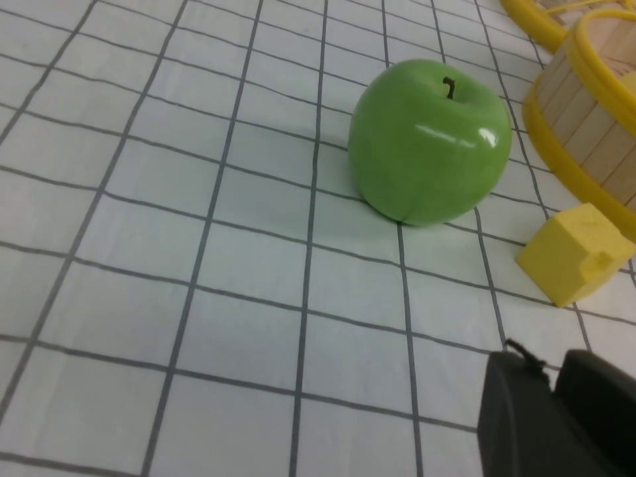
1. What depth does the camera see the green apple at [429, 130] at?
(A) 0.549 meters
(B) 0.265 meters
B
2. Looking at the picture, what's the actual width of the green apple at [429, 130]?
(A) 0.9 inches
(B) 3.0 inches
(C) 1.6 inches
B
